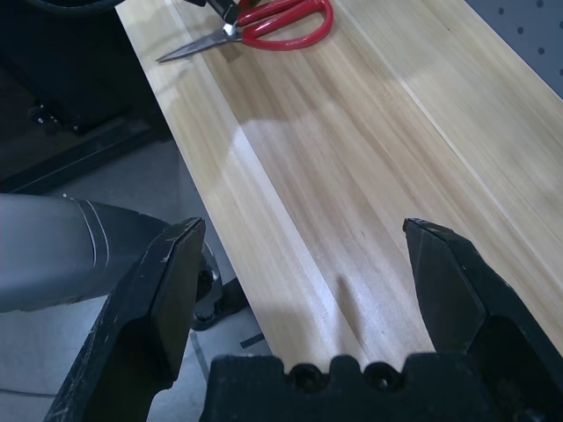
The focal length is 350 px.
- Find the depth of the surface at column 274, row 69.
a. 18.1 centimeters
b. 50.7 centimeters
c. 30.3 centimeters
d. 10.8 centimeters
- c.
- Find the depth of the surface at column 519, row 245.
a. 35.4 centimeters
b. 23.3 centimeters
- b.
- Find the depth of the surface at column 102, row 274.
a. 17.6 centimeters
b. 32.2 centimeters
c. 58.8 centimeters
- b.
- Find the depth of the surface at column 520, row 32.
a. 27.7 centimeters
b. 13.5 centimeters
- a.
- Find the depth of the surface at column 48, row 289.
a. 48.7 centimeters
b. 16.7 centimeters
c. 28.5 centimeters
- c.
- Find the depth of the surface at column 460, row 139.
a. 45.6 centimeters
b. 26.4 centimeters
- b.
